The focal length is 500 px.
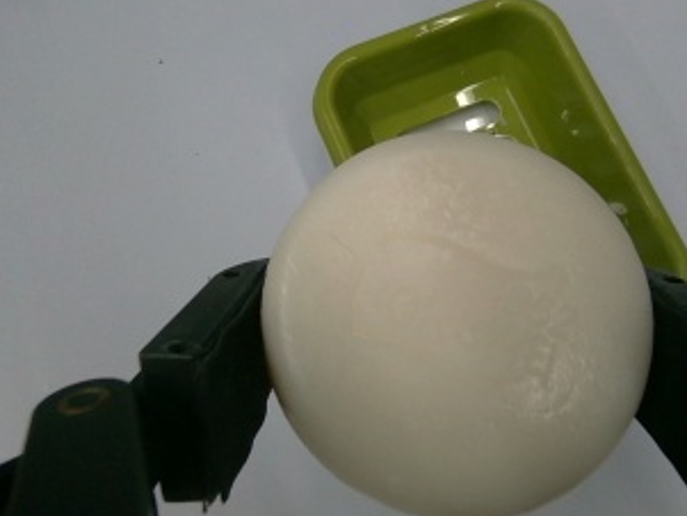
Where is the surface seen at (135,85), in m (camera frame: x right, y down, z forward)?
(-0.088, -0.074, 0.220)

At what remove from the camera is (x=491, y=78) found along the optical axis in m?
0.191

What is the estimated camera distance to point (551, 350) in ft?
0.224

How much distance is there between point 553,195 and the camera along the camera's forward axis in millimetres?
73

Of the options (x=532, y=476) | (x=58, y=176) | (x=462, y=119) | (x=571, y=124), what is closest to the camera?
(x=532, y=476)

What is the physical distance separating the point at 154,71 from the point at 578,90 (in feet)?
0.568

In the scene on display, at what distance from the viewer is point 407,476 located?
0.069m

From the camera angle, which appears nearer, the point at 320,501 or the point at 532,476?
the point at 532,476

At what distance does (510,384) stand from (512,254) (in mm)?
19

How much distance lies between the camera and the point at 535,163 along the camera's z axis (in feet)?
0.246

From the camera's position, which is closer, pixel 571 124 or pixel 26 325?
pixel 571 124

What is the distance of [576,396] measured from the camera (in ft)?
0.222

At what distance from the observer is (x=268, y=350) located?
3.09 inches

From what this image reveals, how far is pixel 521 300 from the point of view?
69 mm

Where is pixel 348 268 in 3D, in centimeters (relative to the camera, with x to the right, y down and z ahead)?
(0.1, 0.2, 7.4)

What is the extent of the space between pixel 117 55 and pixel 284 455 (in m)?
0.181

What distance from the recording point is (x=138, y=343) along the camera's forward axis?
7.70 inches

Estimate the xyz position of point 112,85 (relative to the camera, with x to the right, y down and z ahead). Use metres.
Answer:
(-0.098, -0.074, 0.221)

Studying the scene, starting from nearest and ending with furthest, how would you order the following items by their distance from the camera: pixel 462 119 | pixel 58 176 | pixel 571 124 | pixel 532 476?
pixel 532 476
pixel 571 124
pixel 462 119
pixel 58 176

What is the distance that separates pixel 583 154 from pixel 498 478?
0.138m

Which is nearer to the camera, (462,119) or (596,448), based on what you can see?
(596,448)

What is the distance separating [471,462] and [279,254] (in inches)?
1.63

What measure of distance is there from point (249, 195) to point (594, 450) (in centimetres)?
16.3
